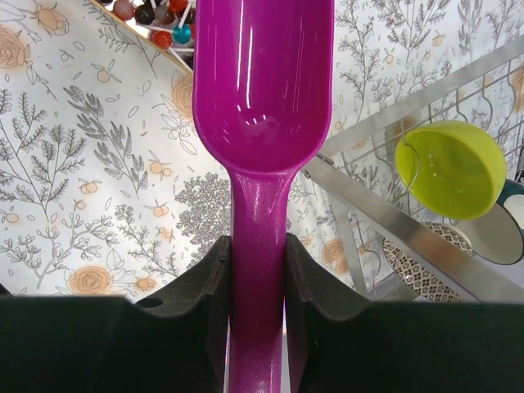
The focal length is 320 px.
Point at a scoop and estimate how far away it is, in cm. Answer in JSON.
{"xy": [264, 52], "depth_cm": 12.3}
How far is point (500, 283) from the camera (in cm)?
16.9
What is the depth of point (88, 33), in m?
0.242
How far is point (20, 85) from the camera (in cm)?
24.1
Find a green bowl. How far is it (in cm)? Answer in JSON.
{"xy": [459, 182], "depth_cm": 34.6}
